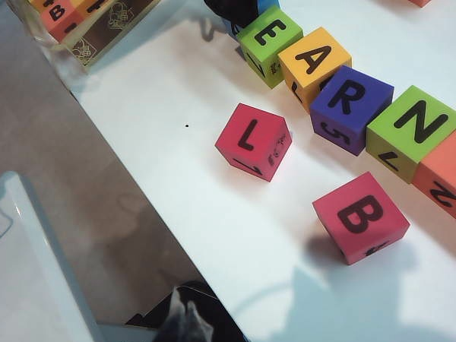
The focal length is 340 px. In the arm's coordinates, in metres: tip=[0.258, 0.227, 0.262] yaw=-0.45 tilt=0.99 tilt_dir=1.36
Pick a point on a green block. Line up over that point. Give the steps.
Green block: at (269, 38)
Spot straight below the gripper: (299, 327)
Offset right in the picture ≈ -0.004 m
Offset up in the picture ≈ 0.270 m
Picture right, in the arm's axes = (cos(yaw), sin(yaw)) = (cos(-0.45), sin(-0.45)) = (0.900, -0.435)
Picture up, in the arm's axes = (-sin(yaw), cos(yaw)) = (0.435, 0.900)
Move = offset right × picture right + offset up × picture up = -0.004 × (0.900, -0.435) + 0.270 × (0.435, 0.900) = (0.114, 0.245) m
Goal = tip + move = (0.258, 0.227) + (0.114, 0.245) = (0.372, 0.472) m
Length of the move = √(0.114² + 0.245²) = 0.270 m
Lined up to begin with (within 0.02 m)? 0.270 ≥ 0.02, so no
